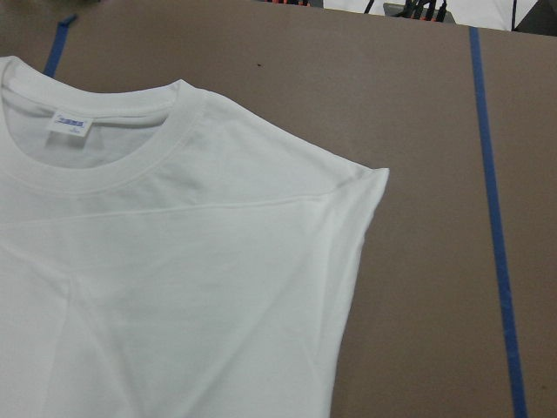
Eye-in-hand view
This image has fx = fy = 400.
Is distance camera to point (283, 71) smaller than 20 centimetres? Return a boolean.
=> False
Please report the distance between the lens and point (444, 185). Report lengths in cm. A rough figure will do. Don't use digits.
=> Thirty-five centimetres
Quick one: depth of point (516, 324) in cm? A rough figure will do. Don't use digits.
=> Thirty-one centimetres
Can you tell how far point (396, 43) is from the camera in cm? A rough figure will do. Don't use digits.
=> Forty centimetres
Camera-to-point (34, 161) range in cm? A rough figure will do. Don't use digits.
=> Thirty-three centimetres
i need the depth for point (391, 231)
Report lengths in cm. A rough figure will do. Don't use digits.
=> Thirty-three centimetres
